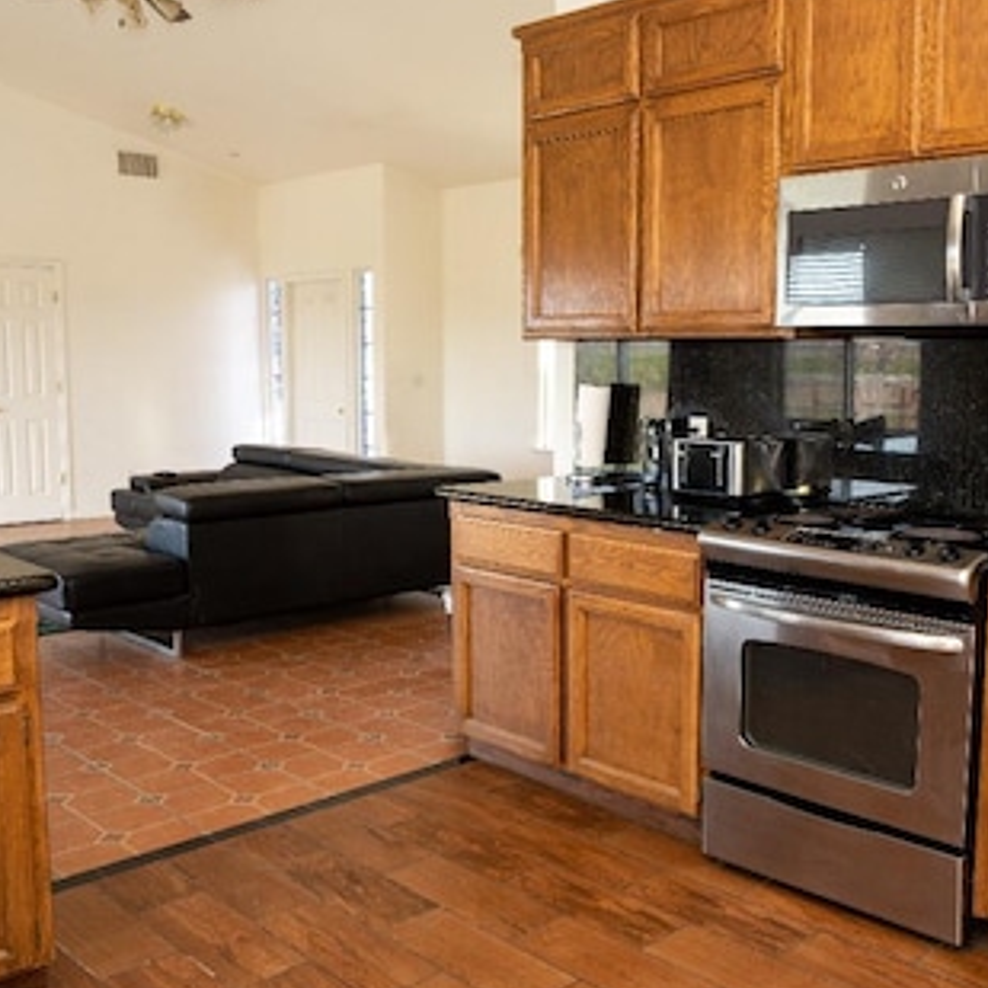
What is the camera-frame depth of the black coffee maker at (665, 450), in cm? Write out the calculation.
Opposite edges: (668, 416), (668, 489)
Physical span across the line of sight ~ 24.3 cm
Span in pixels = 489 - 416 = 73 px
Focal length ~ 1120 px
Distance from the camera = focal length * physical span / span in pixels = 1120 * 24.3 / 73 = 372.8 cm
